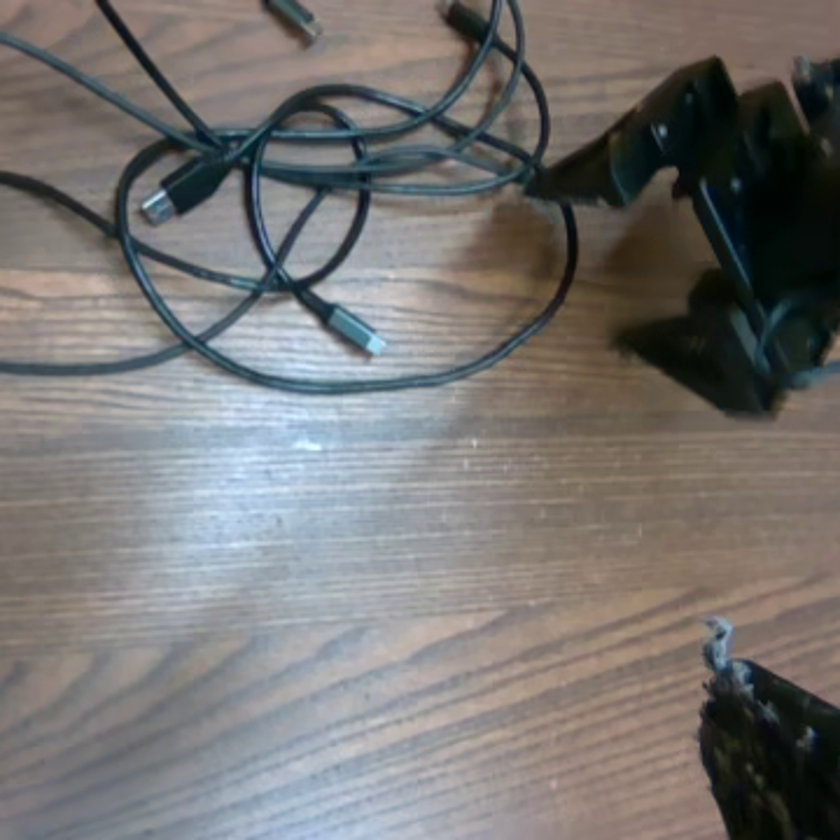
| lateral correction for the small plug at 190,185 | Left. |
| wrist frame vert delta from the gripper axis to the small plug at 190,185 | Up: 2 cm. |
